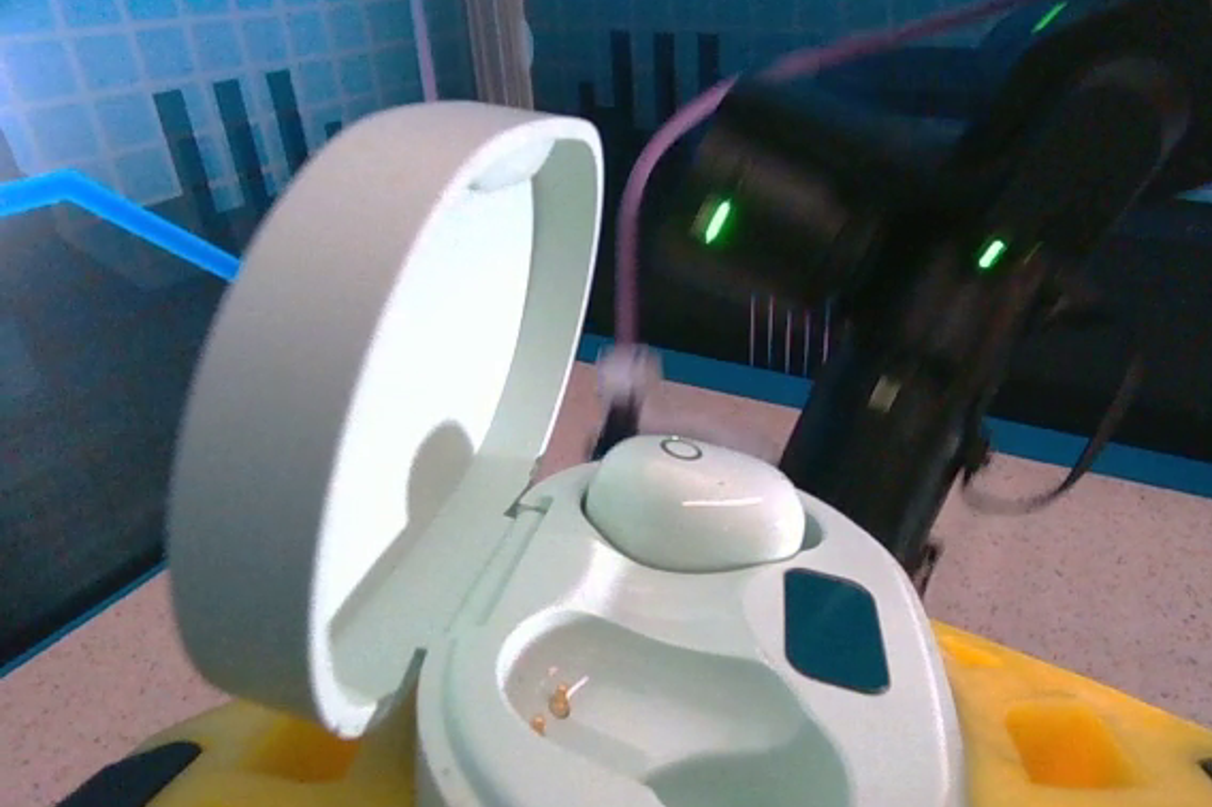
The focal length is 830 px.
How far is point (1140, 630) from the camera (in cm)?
48.5
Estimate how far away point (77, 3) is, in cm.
48.0
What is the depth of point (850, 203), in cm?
25.2
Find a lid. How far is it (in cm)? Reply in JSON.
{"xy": [395, 223], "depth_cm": 6.0}
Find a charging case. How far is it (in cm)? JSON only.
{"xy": [624, 714], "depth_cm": 7.2}
